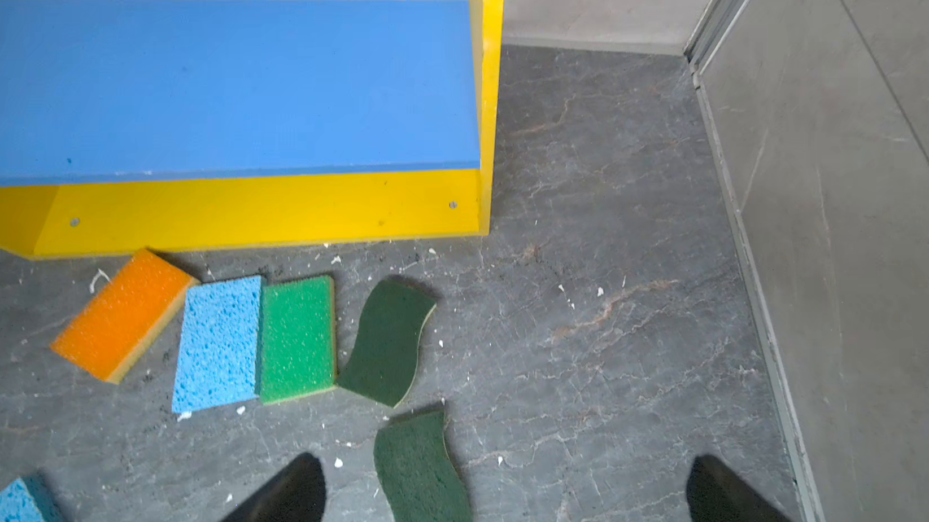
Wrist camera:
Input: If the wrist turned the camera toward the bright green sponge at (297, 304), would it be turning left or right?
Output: Left
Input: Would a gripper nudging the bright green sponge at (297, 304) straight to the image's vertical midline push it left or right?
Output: Right
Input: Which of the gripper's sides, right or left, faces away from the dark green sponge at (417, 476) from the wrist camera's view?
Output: Right
